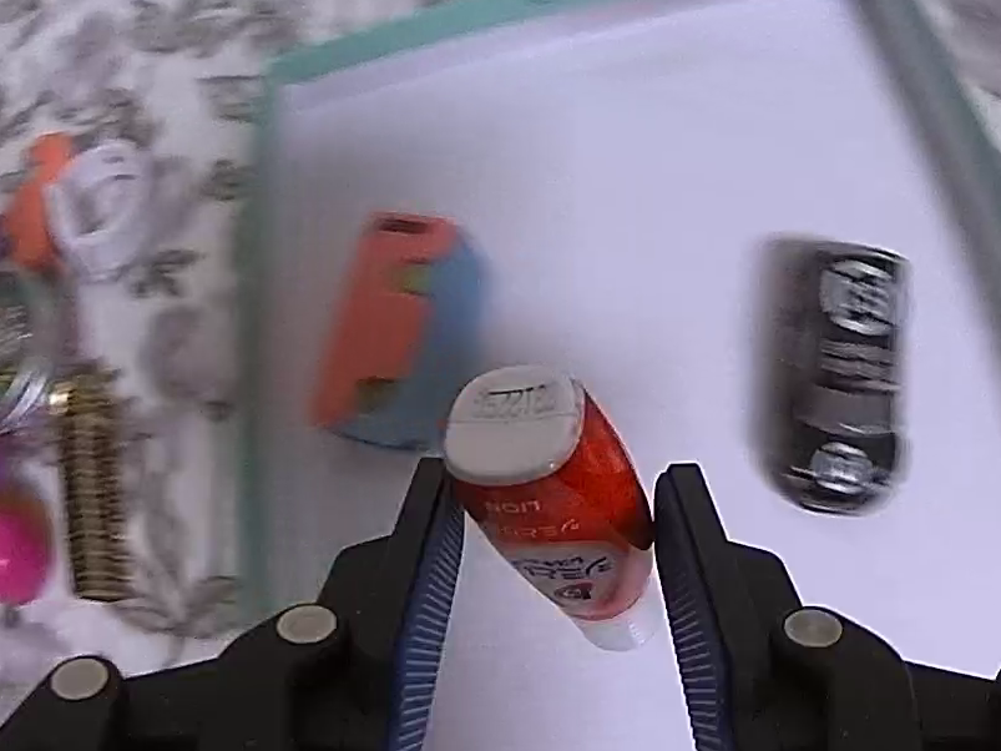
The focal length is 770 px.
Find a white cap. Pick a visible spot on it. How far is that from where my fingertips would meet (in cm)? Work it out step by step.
Where the fingertips would meet: at (556, 492), depth ~ 12.9 cm
White cap: at (519, 417), depth ~ 10.7 cm
Ahead = object depth - fingertip depth = 10.7 - 12.9 = -2.2 cm
Right of the fingertips ~ -0.5 cm
Down from the fingertips ~ -1.7 cm
Straight-line distance = sqrt(ahead**2 + right**2 + down**2) = sqrt((-2.2)**2 + (-0.5)**2 + (-1.7)**2) = 2.8 cm
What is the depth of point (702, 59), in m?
0.261
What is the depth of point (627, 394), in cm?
21.7
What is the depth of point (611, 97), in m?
0.261
